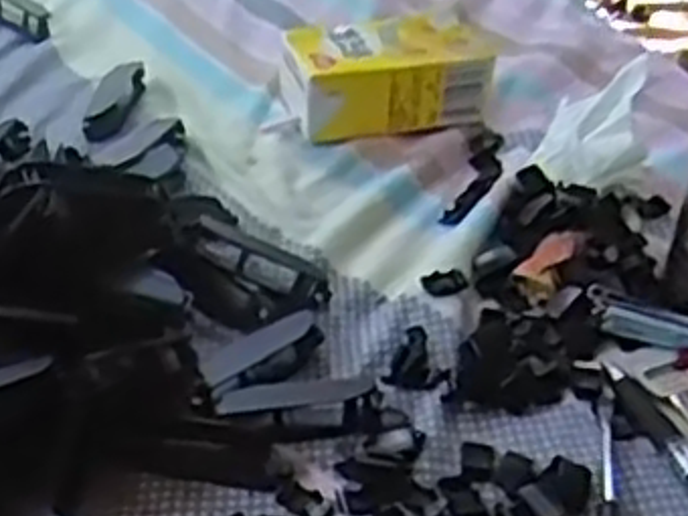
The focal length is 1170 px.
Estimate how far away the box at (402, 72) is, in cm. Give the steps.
Edges: (279, 83), (496, 60)
Physical span ≈ 12.2 cm
Span in the image = √((496 - 279)² + (83 - 60)²) = 218 px
Depth = focal length × physical span / span in the image = 1170 × 12.2 / 218 = 65.5 cm
